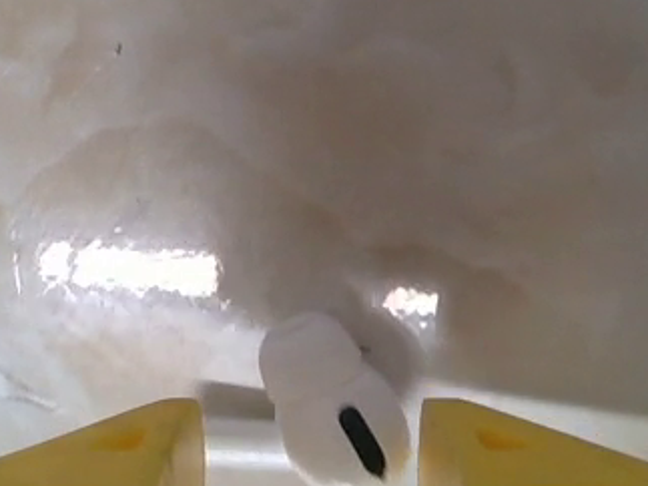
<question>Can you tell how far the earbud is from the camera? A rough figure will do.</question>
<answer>about 9 centimetres</answer>
